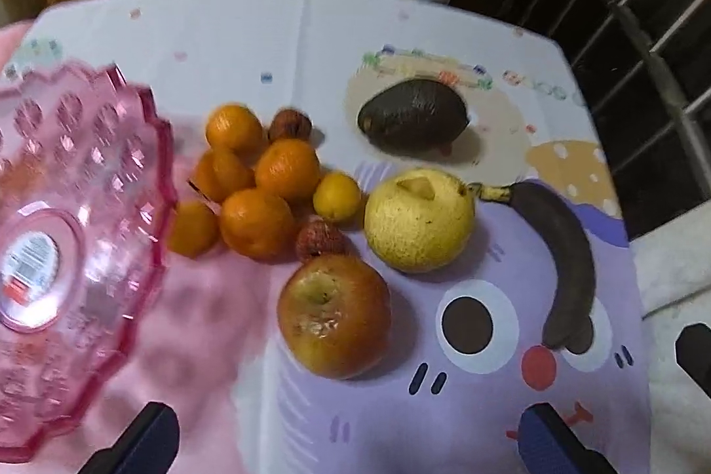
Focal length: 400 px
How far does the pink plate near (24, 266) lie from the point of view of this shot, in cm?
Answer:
Its depth is about 23.4 centimeters.
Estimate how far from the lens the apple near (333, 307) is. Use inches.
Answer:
Depth: 8.2 inches.
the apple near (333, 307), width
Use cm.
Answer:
6.2 centimeters wide.
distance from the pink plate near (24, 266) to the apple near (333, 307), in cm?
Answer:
It's about 24.0 centimeters.
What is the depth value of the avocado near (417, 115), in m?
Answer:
It's about 0.268 meters away.
